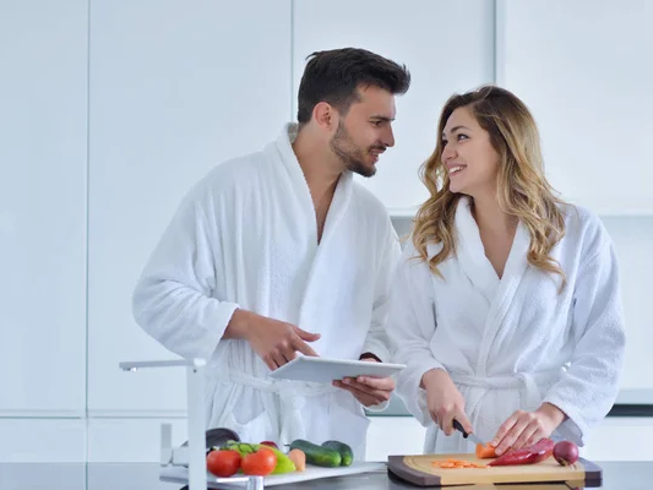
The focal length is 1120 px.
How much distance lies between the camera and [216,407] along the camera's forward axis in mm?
2547

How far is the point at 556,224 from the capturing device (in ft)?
8.62

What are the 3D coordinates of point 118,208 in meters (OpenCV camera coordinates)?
(-0.69, -0.12, 3.69)

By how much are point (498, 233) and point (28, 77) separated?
180cm

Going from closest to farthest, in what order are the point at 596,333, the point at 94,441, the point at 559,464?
the point at 559,464, the point at 596,333, the point at 94,441

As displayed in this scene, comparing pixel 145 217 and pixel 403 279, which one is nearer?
pixel 403 279

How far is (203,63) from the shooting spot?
370 cm

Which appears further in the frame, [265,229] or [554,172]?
[554,172]

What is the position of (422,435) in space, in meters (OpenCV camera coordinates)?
(0.31, 0.62, 3.65)

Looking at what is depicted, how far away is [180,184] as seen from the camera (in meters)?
3.70

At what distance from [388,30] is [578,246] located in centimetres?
140

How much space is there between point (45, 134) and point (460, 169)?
161 cm

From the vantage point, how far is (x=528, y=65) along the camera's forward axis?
374 cm

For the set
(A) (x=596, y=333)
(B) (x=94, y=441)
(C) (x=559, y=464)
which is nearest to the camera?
(C) (x=559, y=464)

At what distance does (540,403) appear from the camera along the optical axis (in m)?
2.48

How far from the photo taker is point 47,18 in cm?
370

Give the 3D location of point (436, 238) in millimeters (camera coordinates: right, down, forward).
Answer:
(268, -16, 2711)

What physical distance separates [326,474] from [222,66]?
1.99 meters

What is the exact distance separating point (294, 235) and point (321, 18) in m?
1.28

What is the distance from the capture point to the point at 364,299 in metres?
2.72

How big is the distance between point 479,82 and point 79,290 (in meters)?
1.49

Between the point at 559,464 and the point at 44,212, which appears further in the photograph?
the point at 44,212

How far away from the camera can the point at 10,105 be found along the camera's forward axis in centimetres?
370
